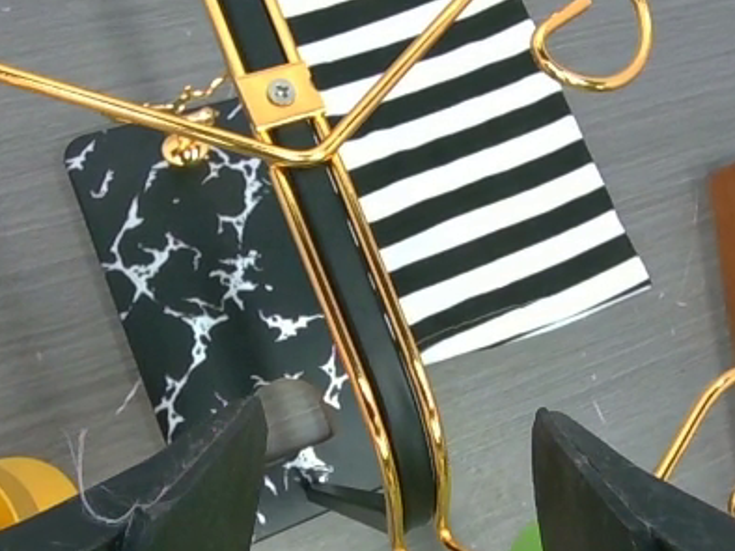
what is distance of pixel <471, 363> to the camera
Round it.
49 cm

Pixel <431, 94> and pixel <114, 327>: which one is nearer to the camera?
pixel <114, 327>

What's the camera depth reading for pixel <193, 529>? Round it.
10 cm

